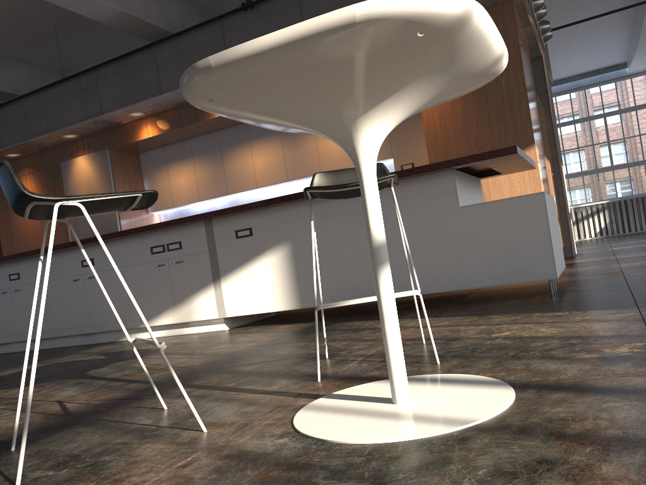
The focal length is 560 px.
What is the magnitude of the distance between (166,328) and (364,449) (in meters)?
3.97

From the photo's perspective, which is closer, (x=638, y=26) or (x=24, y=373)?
(x=24, y=373)

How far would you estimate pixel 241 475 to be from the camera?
1.21 metres

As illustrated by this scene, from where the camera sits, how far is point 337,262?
4.10m

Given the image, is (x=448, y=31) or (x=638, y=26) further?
(x=638, y=26)

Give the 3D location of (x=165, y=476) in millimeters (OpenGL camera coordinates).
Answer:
(-416, -509, -1284)

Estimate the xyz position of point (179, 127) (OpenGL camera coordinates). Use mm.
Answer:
(-2179, 1649, -7269)

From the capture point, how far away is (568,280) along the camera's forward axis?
4403mm

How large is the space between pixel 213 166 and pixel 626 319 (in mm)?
6358

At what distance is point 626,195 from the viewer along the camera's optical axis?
13.5 metres

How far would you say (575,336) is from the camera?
2.16m

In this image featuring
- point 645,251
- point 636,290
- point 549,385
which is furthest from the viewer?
point 645,251

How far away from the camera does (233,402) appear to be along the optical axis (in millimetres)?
1929

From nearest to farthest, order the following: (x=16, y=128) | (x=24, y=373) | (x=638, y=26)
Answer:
(x=24, y=373) < (x=16, y=128) < (x=638, y=26)

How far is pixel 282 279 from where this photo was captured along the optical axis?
430 cm

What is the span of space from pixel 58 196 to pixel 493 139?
4.82 metres

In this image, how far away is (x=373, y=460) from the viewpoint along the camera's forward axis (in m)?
1.19

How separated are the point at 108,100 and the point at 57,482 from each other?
6.67 metres

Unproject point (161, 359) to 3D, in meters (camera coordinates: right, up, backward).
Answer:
(-1.11, -0.63, -3.36)

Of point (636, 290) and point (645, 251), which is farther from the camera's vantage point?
point (645, 251)

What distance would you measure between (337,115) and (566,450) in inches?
37.5

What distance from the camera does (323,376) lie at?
6.99ft

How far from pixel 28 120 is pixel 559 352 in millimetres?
8043
